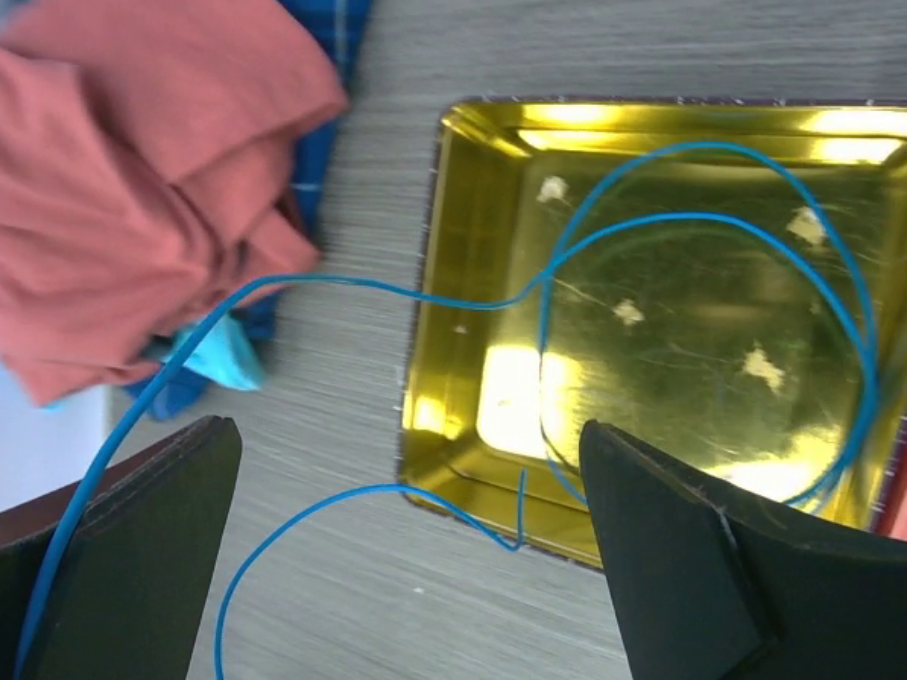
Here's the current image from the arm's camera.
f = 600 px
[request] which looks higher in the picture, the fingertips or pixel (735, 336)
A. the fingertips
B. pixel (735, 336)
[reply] B
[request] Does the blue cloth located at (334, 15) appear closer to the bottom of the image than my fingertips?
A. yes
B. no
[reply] B
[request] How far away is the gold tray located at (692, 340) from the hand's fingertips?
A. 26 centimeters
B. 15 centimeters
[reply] B
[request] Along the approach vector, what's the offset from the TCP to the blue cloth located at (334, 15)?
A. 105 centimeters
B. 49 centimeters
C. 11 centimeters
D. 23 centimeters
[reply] D
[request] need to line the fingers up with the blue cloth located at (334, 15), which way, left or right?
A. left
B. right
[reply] A
